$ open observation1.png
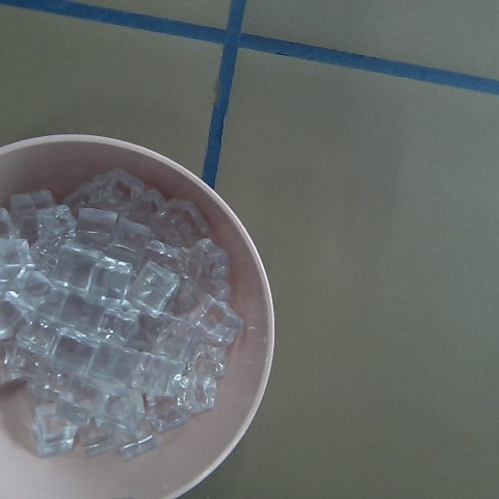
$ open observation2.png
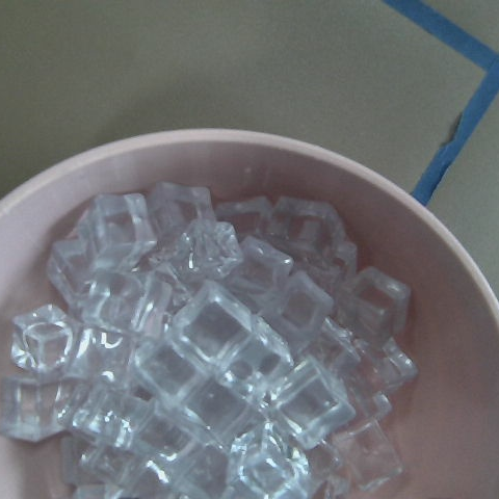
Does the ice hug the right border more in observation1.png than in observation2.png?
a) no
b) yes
a) no
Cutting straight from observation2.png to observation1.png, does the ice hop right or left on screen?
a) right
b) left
b) left
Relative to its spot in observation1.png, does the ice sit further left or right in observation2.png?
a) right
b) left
a) right
